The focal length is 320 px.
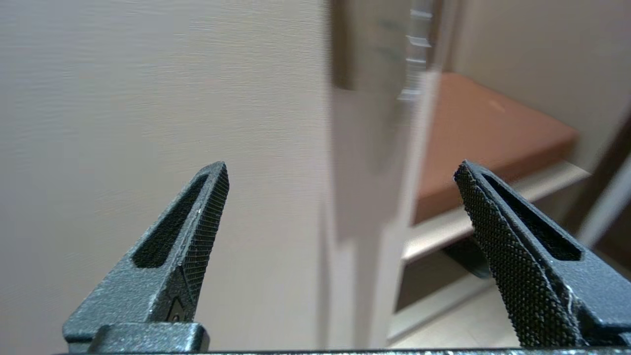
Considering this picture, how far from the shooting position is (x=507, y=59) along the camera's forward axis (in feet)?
2.806

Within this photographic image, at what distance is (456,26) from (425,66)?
0.932m

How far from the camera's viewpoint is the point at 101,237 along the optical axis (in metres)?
0.190

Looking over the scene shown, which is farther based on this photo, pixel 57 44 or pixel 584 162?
pixel 584 162

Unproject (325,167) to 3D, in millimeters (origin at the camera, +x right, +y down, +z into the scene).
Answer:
(6, -11, 248)

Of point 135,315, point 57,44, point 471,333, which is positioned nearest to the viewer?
point 135,315

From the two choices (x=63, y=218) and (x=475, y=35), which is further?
(x=475, y=35)

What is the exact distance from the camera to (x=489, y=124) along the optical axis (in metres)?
0.765

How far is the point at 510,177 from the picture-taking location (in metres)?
0.711

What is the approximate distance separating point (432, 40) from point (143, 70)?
0.171m

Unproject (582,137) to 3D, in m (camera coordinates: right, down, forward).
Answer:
(0.626, -0.103, 0.748)

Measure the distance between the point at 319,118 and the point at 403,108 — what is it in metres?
0.076

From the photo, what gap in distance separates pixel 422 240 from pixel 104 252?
543 millimetres

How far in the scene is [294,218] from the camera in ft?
0.859

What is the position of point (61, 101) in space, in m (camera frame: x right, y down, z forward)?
(-0.117, -0.036, 0.145)

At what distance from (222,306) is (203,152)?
0.151 m

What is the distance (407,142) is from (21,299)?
0.288 metres

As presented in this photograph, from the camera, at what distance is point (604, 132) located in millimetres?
705

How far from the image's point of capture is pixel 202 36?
0.159m

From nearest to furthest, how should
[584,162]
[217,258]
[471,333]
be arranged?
[217,258] < [584,162] < [471,333]

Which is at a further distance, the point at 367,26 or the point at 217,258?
the point at 217,258

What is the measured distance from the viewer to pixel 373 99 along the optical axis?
235mm

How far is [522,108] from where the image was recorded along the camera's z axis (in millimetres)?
821
